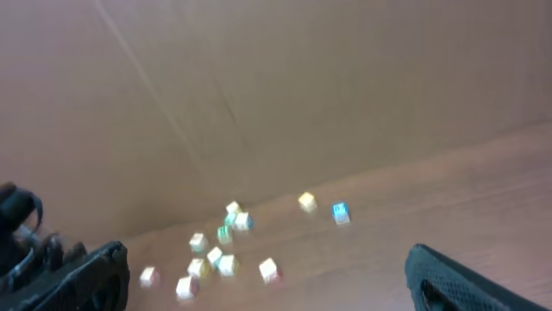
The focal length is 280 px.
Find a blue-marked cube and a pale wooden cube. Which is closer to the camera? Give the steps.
Blue-marked cube: at (340, 211), depth ~ 59.1 cm
Pale wooden cube: at (307, 201), depth ~ 65.1 cm
Compare the depths: 59.1 < 65.1
Closer: blue-marked cube
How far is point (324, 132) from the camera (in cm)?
65.7
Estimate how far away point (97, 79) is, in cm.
61.0
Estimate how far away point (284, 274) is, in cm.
55.2
